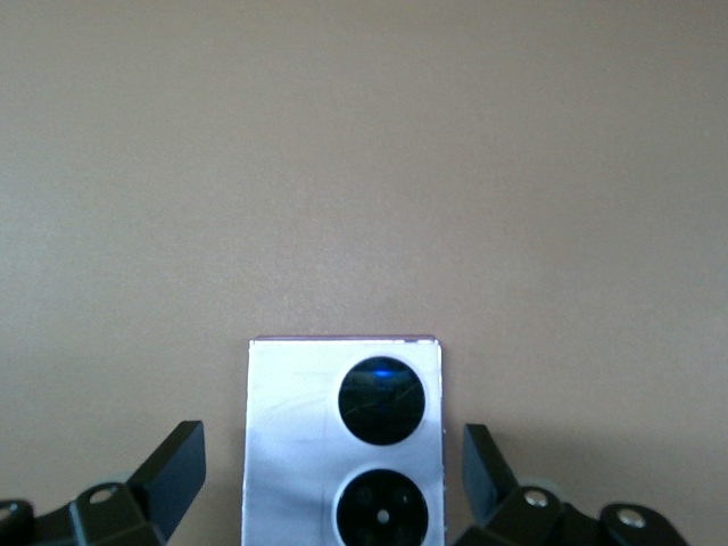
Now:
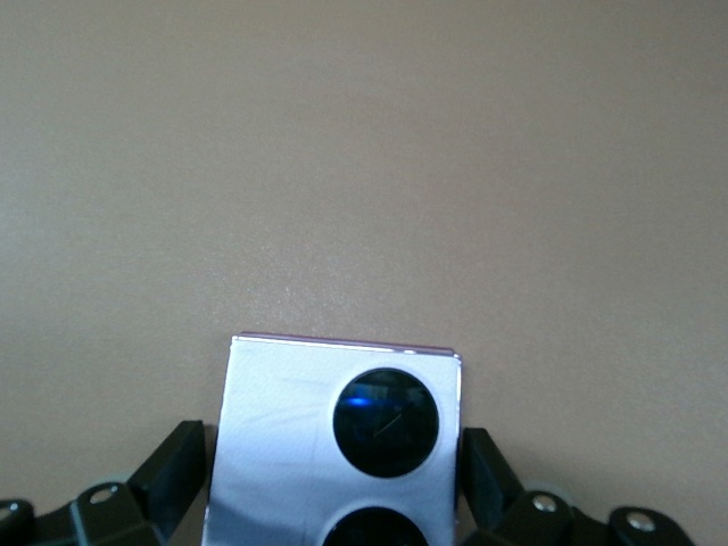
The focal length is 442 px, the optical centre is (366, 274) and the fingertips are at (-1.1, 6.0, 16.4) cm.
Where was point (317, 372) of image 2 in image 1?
[322, 365]
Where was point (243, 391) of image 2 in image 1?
[263, 386]
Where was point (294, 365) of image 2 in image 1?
[302, 361]
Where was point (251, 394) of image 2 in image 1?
[270, 387]
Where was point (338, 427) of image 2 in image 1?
[342, 408]
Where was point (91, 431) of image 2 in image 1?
[139, 434]
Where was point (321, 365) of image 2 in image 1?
[325, 359]
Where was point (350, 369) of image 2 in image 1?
[349, 360]
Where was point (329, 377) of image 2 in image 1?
[332, 368]
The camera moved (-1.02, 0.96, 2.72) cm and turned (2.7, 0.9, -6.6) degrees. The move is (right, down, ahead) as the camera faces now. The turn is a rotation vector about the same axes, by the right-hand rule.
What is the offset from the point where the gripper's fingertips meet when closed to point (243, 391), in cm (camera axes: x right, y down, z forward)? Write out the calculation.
Same point in image 1: (263, 386)
Lens distortion: small
With the camera's turn undone = (263, 386) rotated by (-2.7, -0.9, 6.6) degrees = (241, 396)
Shift in y = 396 - 391 = 5 px, too small to triangulate
Depth ≈ 14.4 cm
Right of the camera = (x - centre x) × depth / focal length = (243 - 366) × 14.4 / 442 = -4.0 cm
Down from the camera = (y - centre y) × depth / focal length = (391 - 274) × 14.4 / 442 = 3.8 cm
From the fingertips = (right, down, depth) - fingertips = (-4.0, 3.8, 14.4) - (-1.1, 6.0, 16.4) = (-2.9, -2.2, -2.0) cm
If I closed now, would that point be between the fingertips? no
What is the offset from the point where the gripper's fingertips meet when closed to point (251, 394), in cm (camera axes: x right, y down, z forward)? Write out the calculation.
Same point in image 1: (270, 387)
Lens distortion: small
With the camera's turn undone = (270, 387) rotated by (-2.7, -0.9, 6.6) degrees = (248, 397)
Shift in x = 248 - 251 = -3 px, too small to triangulate
Depth ≈ 14.4 cm
Right of the camera = (x - centre x) × depth / focal length = (251 - 366) × 14.4 / 442 = -3.7 cm
Down from the camera = (y - centre y) × depth / focal length = (394 - 274) × 14.4 / 442 = 3.9 cm
From the fingertips = (right, down, depth) - fingertips = (-3.7, 3.9, 14.4) - (-1.1, 6.0, 16.4) = (-2.6, -2.1, -2.0) cm
If I closed now, would that point be between the fingertips? no
